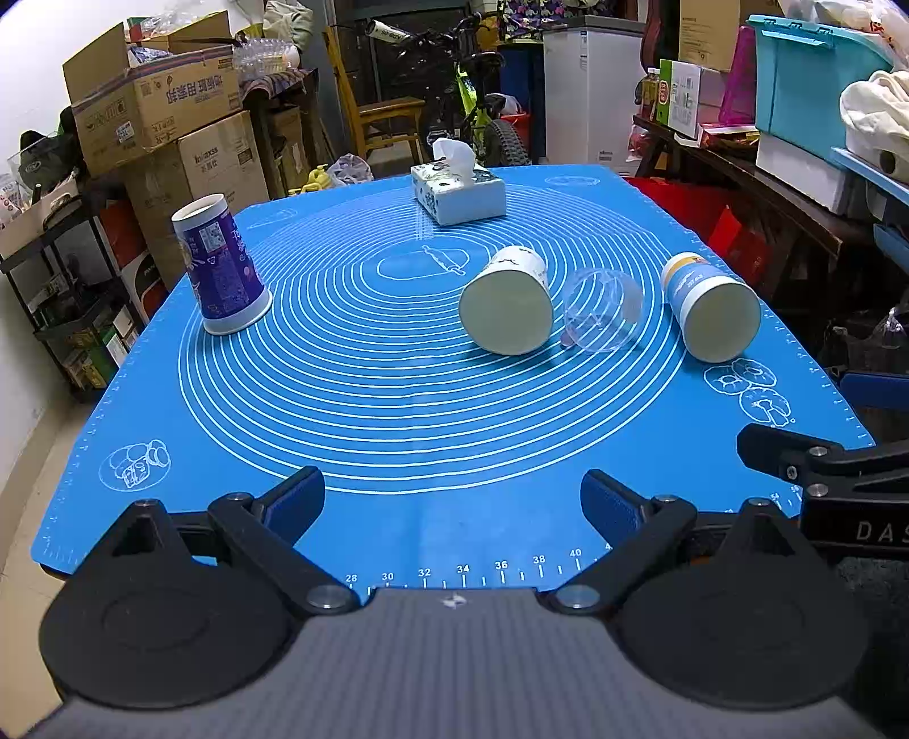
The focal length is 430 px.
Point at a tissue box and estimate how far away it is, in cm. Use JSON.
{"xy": [440, 191], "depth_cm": 47.3}
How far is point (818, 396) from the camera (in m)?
0.252
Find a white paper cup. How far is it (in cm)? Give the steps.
Position in the image: (506, 306)
Edges: (458, 308), (548, 295)
Size in pixels = sqrt((548 - 458)^2 + (308 - 295)^2) = 91 px
True size: about 6.4 cm
Depth = focal length * true size / size in pixels = 430 * 6.4 / 91 = 30.2 cm
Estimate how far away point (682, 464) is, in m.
0.231
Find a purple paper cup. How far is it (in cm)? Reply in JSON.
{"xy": [232, 296], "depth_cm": 36.0}
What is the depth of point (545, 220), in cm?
50.0
